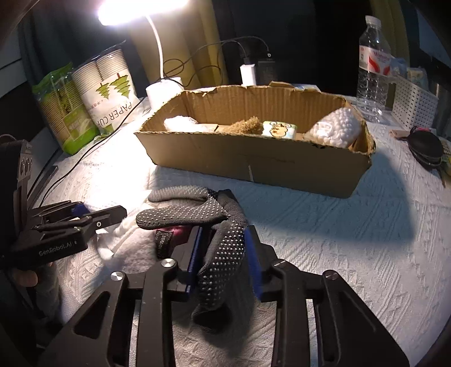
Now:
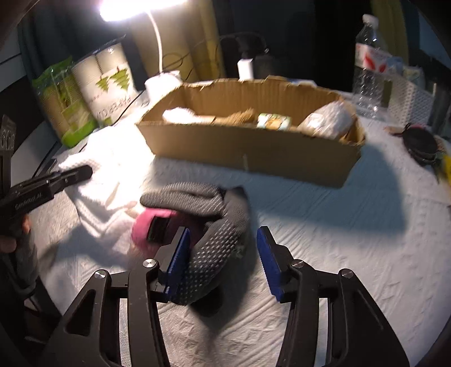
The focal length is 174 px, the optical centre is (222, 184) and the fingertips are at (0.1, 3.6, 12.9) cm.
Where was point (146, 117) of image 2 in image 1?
[147, 125]
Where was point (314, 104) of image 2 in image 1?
[320, 110]
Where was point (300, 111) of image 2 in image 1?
[306, 118]
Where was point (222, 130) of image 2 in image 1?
[225, 139]
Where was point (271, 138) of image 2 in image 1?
[278, 147]
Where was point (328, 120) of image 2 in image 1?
[337, 128]
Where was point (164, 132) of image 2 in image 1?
[165, 141]
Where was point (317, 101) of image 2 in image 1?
[323, 107]
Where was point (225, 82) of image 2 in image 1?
[228, 88]
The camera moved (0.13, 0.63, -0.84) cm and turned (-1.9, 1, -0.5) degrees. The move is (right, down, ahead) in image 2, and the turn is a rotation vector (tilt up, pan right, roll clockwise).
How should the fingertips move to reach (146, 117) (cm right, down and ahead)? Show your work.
In image 1: (147, 125)
Lens distortion: too large to triangulate
Estimated depth ~ 21.7 cm
Right of the camera ~ -10.8 cm
Down from the camera ~ -9.4 cm
Offset = (right, down, depth) - fingertips = (-10.8, -9.4, 21.7) - (0.1, 3.6, 12.9) = (-10.9, -13.0, 8.8) cm
Between the fingers? no
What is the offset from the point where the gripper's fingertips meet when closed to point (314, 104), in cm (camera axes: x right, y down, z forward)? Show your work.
In image 1: (320, 110)
Lens distortion: too large to triangulate
Estimated depth ~ 20.6 cm
Right of the camera ~ 13.2 cm
Down from the camera ~ -11.5 cm
Offset = (right, down, depth) - fingertips = (13.2, -11.5, 20.6) - (0.1, 3.6, 12.9) = (13.1, -15.1, 7.7) cm
Between the fingers? no
